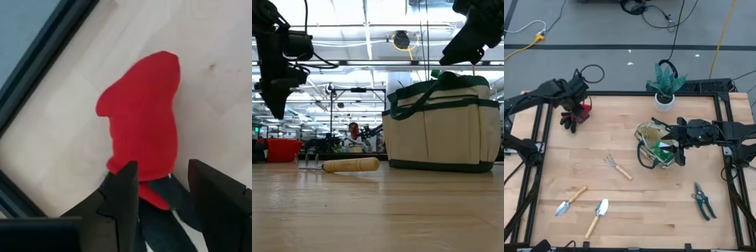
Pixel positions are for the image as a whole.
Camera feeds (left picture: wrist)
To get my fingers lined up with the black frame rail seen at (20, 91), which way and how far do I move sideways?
13 centimeters left
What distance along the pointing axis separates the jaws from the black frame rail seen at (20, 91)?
12 centimeters
